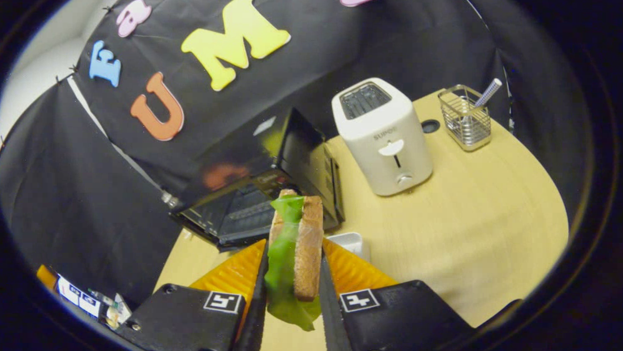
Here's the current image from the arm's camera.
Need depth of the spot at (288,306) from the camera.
about 96 millimetres
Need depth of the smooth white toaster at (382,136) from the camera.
about 276 millimetres
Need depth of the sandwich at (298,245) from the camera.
about 115 millimetres
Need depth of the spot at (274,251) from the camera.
about 114 millimetres
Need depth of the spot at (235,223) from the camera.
about 465 millimetres
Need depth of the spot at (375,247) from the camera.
about 307 millimetres
